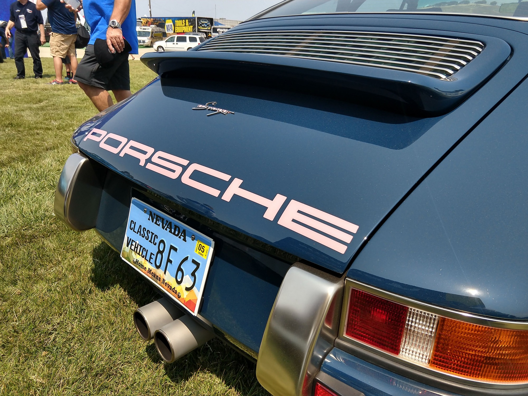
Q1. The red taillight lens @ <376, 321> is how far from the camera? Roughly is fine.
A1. about 94cm

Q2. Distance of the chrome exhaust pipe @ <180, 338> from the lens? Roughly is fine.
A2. about 122cm

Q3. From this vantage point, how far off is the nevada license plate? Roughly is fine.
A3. about 128cm

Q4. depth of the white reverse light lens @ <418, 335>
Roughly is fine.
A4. about 91cm

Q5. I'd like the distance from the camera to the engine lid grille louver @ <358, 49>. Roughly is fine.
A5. about 125cm

